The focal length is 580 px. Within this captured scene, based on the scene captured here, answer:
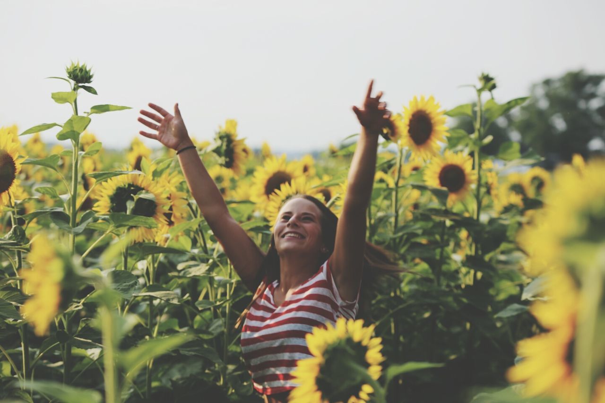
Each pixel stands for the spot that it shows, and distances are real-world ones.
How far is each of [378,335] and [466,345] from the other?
49 cm

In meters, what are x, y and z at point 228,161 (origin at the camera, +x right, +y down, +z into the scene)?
(-0.41, -0.22, 3.14)

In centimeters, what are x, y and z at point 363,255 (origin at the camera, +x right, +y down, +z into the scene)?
(22, 20, 208)

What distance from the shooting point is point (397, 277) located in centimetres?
247

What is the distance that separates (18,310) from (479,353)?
226 cm

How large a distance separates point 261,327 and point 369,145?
2.56 feet

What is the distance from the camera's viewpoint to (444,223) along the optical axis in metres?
2.97

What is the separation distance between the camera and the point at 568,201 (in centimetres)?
54

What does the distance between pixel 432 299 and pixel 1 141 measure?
6.11 ft

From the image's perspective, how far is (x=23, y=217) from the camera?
74.4 inches

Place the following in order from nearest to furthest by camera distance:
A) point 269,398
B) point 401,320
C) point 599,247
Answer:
1. point 599,247
2. point 269,398
3. point 401,320

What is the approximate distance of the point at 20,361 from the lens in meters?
2.70

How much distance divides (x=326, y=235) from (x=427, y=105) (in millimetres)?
983

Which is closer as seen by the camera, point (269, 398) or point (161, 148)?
point (269, 398)

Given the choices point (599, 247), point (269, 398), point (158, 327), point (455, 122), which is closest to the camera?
point (599, 247)

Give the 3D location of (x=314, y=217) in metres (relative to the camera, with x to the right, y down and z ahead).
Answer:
(0.05, 0.06, 2.34)

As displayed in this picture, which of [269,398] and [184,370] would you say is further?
[184,370]

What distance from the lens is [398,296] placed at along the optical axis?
277 cm

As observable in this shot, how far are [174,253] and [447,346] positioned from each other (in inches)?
74.5

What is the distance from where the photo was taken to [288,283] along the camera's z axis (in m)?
2.29

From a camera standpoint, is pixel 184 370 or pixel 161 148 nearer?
pixel 184 370

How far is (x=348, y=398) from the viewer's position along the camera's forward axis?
0.98 meters

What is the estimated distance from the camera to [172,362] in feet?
7.58
